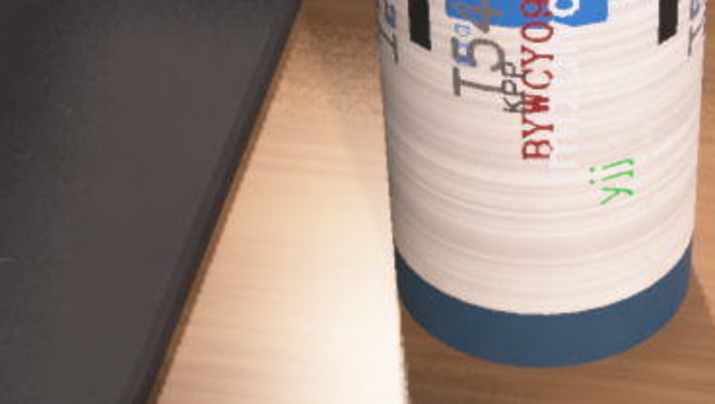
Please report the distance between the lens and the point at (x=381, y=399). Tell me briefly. Its depth is about 38.0 cm.
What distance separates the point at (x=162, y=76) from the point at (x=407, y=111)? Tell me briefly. Close to 11.6 cm.
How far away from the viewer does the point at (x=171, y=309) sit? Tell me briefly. Close to 39.6 cm.
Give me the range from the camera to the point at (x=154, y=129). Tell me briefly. The depth is 44.5 cm.
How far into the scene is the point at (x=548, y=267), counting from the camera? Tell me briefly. Looks like 36.7 cm.
